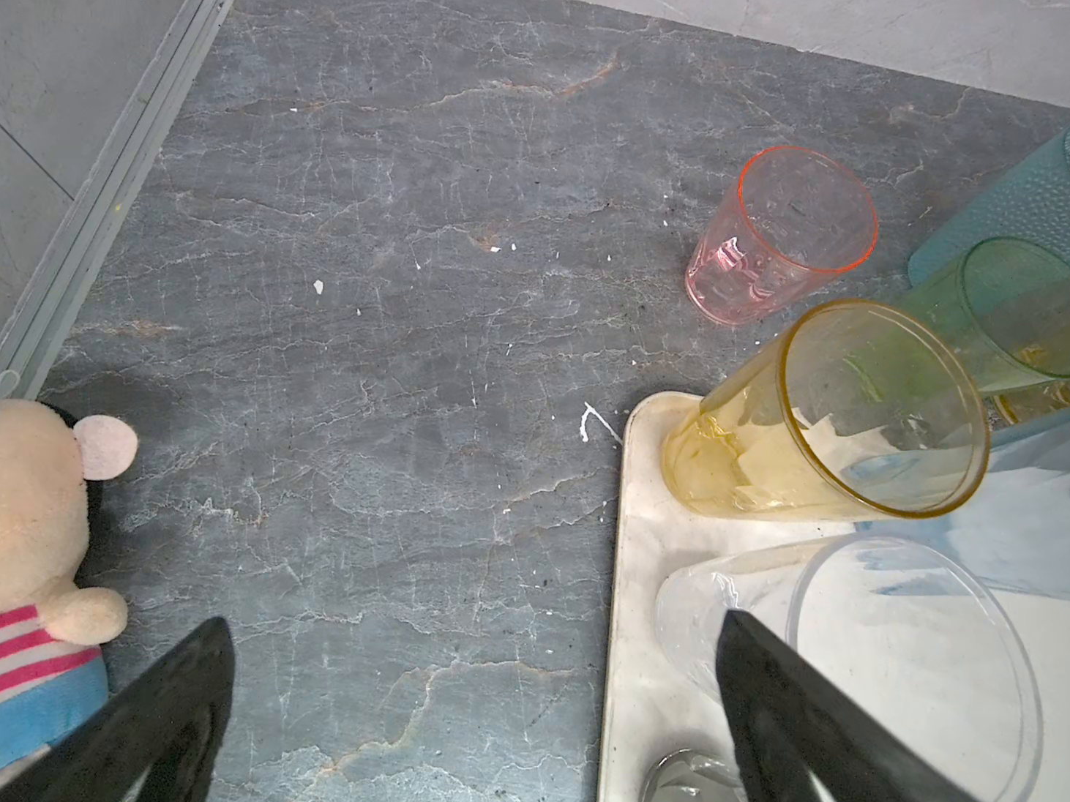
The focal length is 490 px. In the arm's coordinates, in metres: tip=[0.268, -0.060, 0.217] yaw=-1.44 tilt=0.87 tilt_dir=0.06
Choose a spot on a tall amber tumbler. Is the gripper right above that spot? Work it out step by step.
Tall amber tumbler: pixel (842, 429)
Where the gripper would land: (449, 614)
Offset right in the image: about 0.188 m
Offset up in the image: about 0.079 m
Image right, in the arm's axes = (cos(yaw), sin(yaw)) = (cos(-1.44), sin(-1.44)) = (0.130, -0.991)
Image up, in the arm's axes = (-sin(yaw), cos(yaw)) = (0.991, 0.130)
Move = offset right * image right + offset up * image up = 0.188 * (0.130, -0.991) + 0.079 * (0.991, 0.130) = (0.103, -0.176) m
Goal = tip + move = (0.268, -0.060) + (0.103, -0.176) = (0.371, -0.236) m
Length of the move = sqrt(0.103^2 + (-0.176)^2) = 0.204 m
Lined up (within 0.02 m)? 0.204 >= 0.02, so no
